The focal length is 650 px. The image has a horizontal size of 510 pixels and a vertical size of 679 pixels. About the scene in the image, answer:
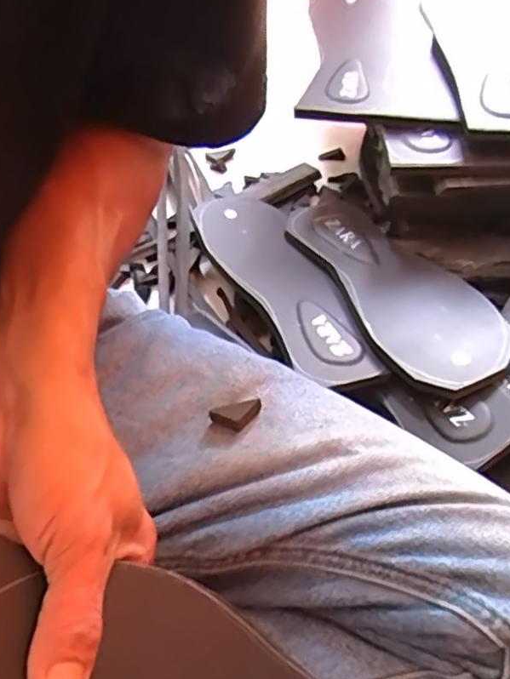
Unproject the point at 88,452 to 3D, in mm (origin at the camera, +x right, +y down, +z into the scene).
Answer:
(-64, 43, 249)

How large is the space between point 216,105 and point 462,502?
0.774 ft

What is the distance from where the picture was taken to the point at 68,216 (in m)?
0.312

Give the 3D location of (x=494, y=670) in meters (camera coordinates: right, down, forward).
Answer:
(0.106, 0.147, 0.291)

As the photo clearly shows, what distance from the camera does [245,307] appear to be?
55.6 cm

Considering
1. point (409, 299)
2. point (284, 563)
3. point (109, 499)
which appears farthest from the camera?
point (409, 299)

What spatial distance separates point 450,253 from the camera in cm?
57.5

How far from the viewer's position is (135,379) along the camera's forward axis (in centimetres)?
38.1

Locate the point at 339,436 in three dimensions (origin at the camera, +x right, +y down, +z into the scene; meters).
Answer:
(0.046, 0.053, 0.353)

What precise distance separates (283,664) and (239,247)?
1.232 ft

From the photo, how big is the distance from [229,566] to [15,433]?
130 mm

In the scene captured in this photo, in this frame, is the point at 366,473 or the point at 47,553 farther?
the point at 366,473

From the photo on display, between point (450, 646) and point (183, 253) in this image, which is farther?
point (183, 253)

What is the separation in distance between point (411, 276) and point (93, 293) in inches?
12.44

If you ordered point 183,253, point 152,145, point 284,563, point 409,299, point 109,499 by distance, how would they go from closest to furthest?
1. point 109,499
2. point 284,563
3. point 152,145
4. point 409,299
5. point 183,253

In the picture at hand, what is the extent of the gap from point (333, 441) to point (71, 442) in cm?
15.4

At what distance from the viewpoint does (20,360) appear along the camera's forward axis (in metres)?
0.265

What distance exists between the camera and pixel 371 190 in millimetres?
618

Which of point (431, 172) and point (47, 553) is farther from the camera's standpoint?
point (431, 172)

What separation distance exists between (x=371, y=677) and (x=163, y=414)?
0.555 ft

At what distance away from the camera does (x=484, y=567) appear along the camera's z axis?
11.83 inches

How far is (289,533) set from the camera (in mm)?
316

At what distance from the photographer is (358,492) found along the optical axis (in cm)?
32.5
